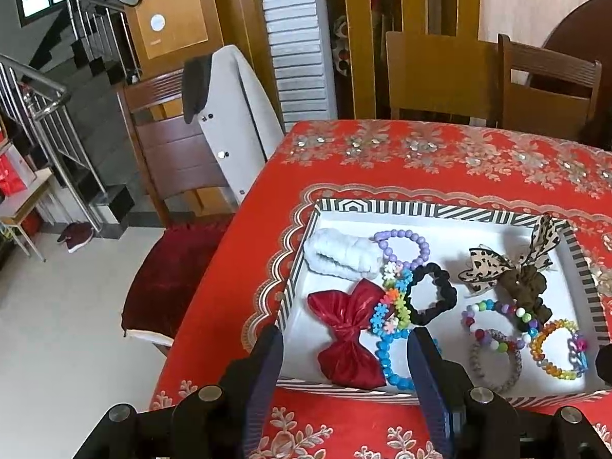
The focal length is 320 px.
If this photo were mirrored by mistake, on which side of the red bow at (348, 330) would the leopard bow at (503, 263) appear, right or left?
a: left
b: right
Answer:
a: left
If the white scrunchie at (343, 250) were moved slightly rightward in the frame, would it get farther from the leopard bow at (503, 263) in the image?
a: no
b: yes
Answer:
a: no
